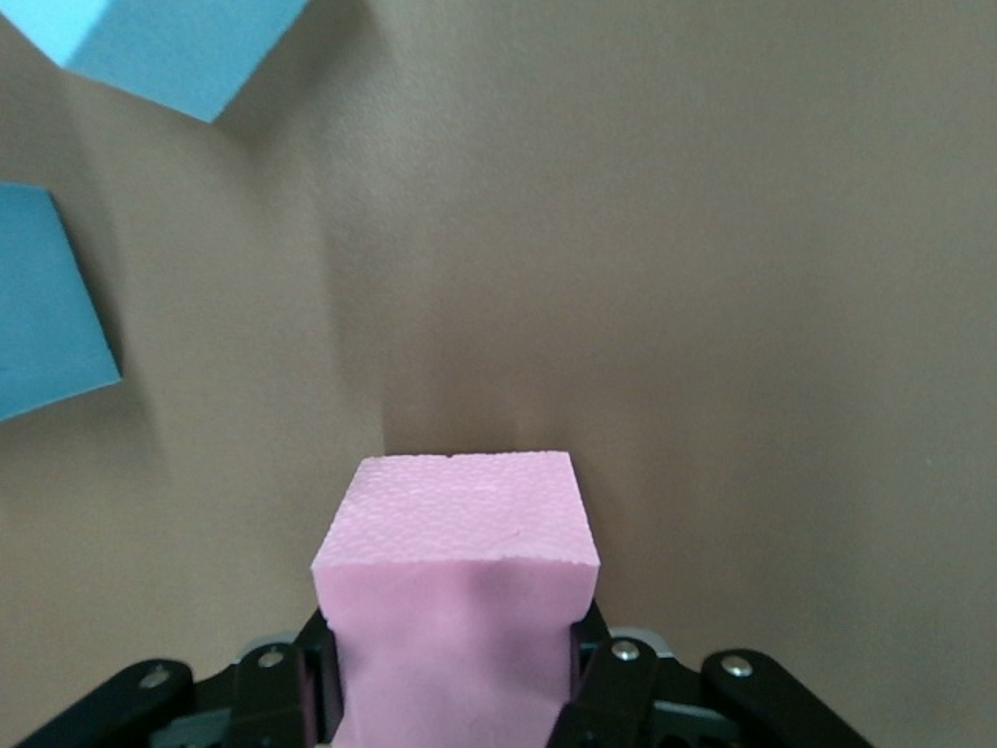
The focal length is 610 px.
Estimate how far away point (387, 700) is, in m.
0.134
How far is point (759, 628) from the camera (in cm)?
20.4
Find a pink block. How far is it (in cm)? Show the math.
Position in the image: (455, 569)
Edges: (318, 599), (591, 599)
Apparent size = 591 - 318 = 273 px
True size: about 5.7 cm
Distance from the camera = focal length * true size / apparent size = 610 * 5.7 / 273 = 12.7 cm
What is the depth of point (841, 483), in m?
0.191
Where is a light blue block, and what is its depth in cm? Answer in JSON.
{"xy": [56, 357], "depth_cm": 16.7}
